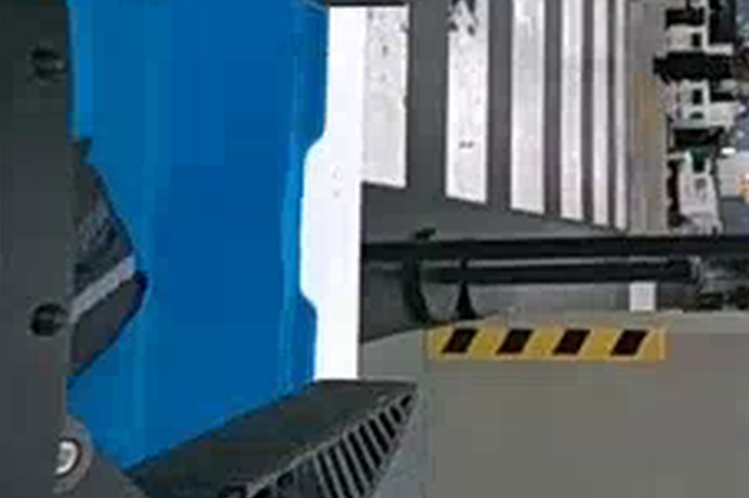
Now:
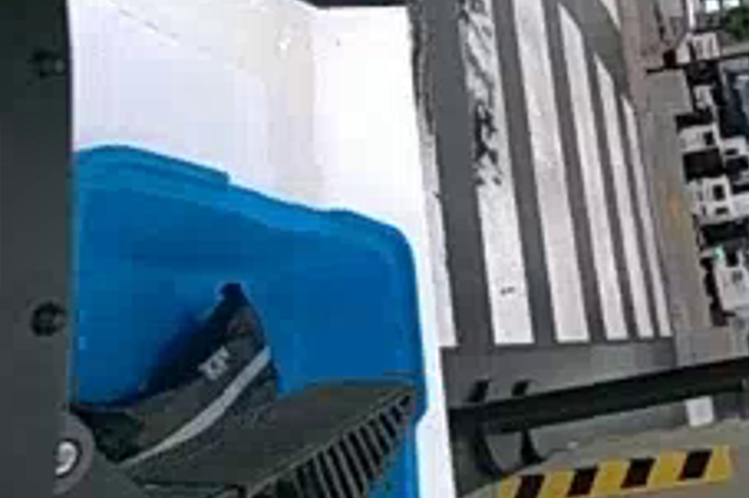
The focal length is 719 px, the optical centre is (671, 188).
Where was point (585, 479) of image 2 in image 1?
[518, 339]
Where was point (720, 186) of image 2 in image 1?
[700, 91]
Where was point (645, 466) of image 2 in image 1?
[579, 336]
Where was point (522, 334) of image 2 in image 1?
[475, 191]
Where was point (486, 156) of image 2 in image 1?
[463, 2]
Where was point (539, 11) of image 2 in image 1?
out of view
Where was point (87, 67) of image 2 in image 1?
out of view
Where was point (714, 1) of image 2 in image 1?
out of view
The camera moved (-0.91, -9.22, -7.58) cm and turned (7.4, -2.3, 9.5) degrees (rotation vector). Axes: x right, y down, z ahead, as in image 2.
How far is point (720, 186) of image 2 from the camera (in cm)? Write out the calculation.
In image 1: (700, 91)
Lens distortion: small
Without the rotation = (700, 91) rotated by (-7.4, 2.3, -9.5) degrees = (720, 178)
Shift in y = 178 − 186 = -8 px, too small to triangulate
Depth ≈ 919.6 cm
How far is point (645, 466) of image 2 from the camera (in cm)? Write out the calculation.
In image 1: (579, 336)
Lens distortion: small
Without the rotation = (579, 336) rotated by (-7.4, 2.3, -9.5) degrees = (640, 446)
Shift in y = 446 − 466 = -20 px
Pixels from centre = 446 − 188 = 258 px
Depth = (focal length × move down − pixels from centre × move ahead) / shift = (719 × (-9.22) − 258 × (-7.58)) / (-20) = (-6629.18 − (-1955.64)) / (-20) = -4673.54 / (-20) = 233.7 cm
